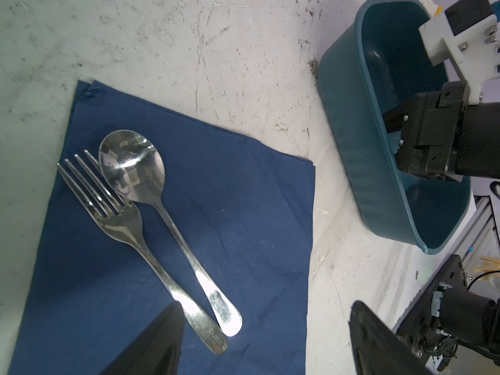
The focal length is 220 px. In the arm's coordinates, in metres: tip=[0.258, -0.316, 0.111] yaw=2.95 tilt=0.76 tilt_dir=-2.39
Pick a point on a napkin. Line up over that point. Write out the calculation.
Napkin: at (233, 200)
Where the gripper would land: (211, 272)
Error right in the image ≈ 0.016 m
Error up in the image ≈ 0.054 m
Image right, in the arm's axes = (cos(yaw), sin(yaw)) = (cos(2.95), sin(2.95)) = (-0.982, 0.190)
Image up, in the arm's axes = (-sin(yaw), cos(yaw)) = (-0.190, -0.982)
Move = error right × image right + error up × image up = 0.016 × (-0.982, 0.190) + 0.054 × (-0.190, -0.982) = (-0.026, -0.050) m
Goal = tip + move = (0.258, -0.316) + (-0.026, -0.050) = (0.232, -0.366) m
Length of the move = √((-0.026)² + (-0.050)²) = 0.056 m
Lined up to begin with (within 0.02 m)? 0.056 ≥ 0.02, so no
